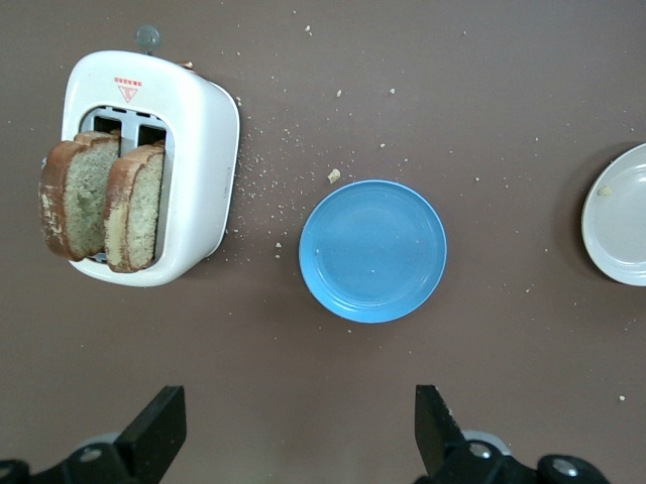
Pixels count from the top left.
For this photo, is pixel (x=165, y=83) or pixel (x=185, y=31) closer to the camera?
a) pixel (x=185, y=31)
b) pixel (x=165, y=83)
b
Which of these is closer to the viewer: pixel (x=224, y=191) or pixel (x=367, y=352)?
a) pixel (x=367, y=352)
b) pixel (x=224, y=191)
b
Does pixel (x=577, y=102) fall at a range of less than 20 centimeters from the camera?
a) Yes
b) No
b
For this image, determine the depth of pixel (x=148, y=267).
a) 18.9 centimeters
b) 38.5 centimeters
b
